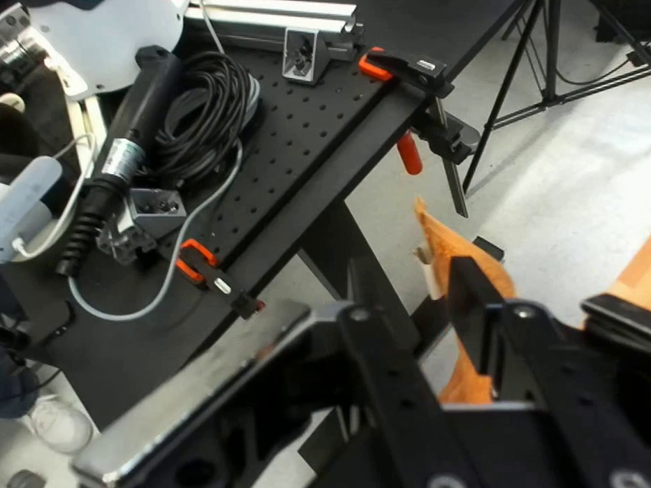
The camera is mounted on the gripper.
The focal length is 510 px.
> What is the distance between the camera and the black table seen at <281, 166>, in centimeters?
The camera is 47.6 cm from the black table seen at <281, 166>.
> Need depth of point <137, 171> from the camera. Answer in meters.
I'd estimate 0.462 m.
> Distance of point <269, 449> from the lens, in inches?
Maybe 4.5 in.
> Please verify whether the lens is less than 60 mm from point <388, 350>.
nope
